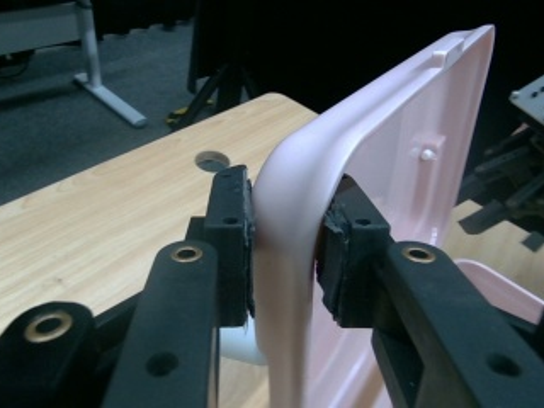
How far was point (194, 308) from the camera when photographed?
0.200ft

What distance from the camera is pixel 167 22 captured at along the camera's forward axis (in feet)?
7.817

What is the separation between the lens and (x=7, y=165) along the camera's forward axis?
1.291 m

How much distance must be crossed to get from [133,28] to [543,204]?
242.4 cm

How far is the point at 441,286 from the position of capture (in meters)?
0.068

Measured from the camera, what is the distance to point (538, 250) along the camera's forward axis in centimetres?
51.4

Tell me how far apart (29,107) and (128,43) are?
33.28 inches

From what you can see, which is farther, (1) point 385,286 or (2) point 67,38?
(2) point 67,38

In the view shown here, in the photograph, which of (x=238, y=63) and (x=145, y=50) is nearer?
(x=238, y=63)

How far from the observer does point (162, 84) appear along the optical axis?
1901 millimetres

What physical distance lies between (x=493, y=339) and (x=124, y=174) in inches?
18.47

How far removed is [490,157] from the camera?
1.285 feet

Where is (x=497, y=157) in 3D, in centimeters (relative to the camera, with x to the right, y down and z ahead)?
(23.0, -4.8, 38.7)

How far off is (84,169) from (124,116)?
1.144ft

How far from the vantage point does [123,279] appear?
1.177ft

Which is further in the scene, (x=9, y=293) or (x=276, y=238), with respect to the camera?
(x=9, y=293)

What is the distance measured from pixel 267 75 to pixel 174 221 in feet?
3.775

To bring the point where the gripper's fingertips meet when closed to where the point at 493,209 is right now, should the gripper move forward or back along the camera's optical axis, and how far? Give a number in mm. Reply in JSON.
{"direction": "forward", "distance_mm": 246}

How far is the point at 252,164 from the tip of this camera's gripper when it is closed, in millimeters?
426

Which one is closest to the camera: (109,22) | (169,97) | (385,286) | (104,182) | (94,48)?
(385,286)

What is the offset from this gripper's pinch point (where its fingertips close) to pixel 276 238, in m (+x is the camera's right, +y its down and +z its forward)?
(-0.003, 0.007, -0.016)

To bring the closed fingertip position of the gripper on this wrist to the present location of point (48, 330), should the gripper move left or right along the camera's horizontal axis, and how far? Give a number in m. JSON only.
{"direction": "left", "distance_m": 0.040}

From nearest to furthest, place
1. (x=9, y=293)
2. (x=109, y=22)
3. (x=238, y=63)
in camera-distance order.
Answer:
(x=9, y=293)
(x=238, y=63)
(x=109, y=22)

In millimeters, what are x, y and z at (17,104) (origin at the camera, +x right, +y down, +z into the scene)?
(-1108, -434, 1544)

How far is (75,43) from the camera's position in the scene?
1953mm

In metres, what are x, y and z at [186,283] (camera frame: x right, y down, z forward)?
(-0.016, 0.015, 0.067)

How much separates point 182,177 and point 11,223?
0.654ft
